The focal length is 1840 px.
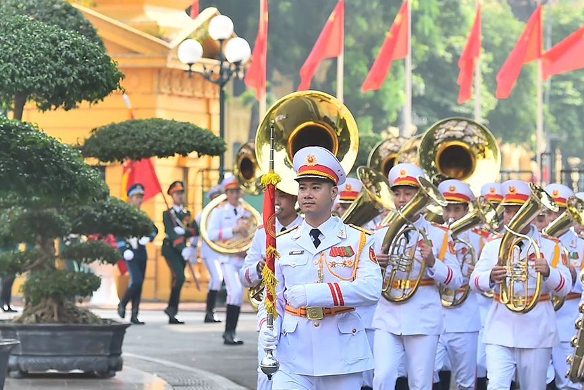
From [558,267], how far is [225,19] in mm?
13176

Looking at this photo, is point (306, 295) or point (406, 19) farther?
point (406, 19)

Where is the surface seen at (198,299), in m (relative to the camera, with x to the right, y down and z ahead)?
(-1.52, 1.71, 30.00)

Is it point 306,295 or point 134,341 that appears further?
point 134,341

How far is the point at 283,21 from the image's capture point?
46974 mm

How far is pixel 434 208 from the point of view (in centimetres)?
1217

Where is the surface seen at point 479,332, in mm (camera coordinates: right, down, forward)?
(1320, 969, 13002)

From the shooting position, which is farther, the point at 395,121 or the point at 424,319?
the point at 395,121

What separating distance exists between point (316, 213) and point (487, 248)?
3.55 m

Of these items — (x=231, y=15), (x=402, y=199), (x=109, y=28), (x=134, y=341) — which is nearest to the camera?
(x=402, y=199)

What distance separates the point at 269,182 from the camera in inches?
330

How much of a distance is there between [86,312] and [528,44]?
55.6 feet

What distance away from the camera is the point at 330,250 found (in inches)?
341

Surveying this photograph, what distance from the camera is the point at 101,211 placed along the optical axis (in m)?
16.9

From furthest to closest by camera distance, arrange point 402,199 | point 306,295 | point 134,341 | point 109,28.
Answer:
point 109,28 → point 134,341 → point 402,199 → point 306,295

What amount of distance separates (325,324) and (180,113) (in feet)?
69.7

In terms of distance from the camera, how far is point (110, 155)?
16914mm

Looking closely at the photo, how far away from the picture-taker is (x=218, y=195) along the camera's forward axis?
72.8ft

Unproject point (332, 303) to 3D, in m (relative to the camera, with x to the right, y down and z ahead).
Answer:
(0.19, 0.50, 8.53)

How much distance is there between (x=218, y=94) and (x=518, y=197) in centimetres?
1936

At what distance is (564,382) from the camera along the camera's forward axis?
42.3 ft

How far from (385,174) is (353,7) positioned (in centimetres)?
3101

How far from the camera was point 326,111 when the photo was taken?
10673 millimetres
